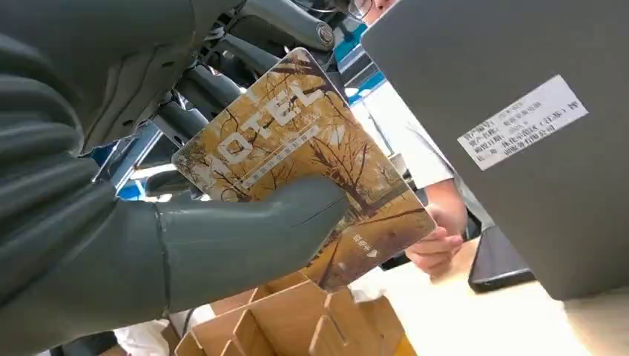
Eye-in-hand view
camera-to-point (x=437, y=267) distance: 43.7 cm
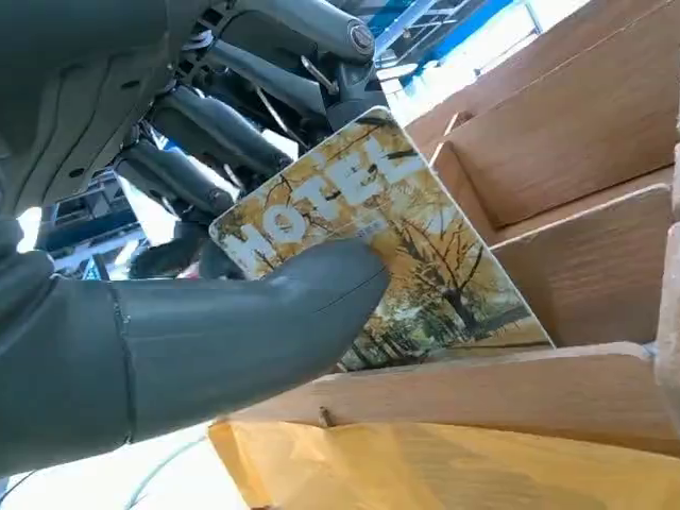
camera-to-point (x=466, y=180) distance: 21.2 cm
